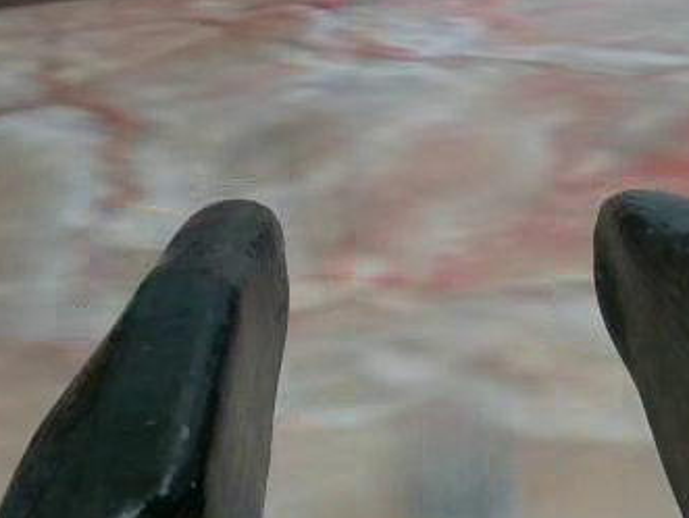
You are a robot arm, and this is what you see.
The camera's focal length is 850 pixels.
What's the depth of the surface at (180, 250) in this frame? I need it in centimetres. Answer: 8
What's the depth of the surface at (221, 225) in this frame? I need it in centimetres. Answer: 9
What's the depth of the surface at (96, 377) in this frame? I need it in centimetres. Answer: 7
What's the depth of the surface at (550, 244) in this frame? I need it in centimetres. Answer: 31
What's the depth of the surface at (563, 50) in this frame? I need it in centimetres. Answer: 51
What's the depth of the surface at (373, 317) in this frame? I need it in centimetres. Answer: 29
